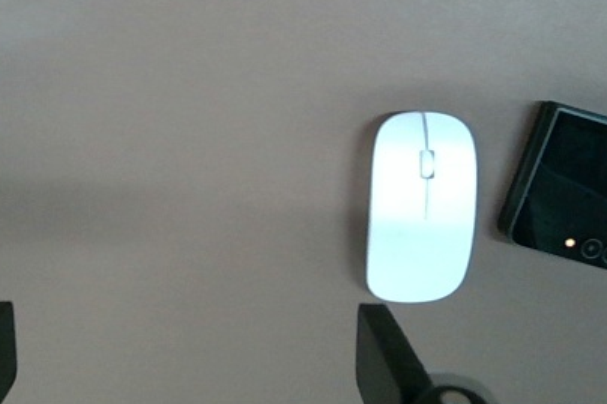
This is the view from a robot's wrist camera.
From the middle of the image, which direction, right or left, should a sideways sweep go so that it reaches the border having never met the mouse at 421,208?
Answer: left
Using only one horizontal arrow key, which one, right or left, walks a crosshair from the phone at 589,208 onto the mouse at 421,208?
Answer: left
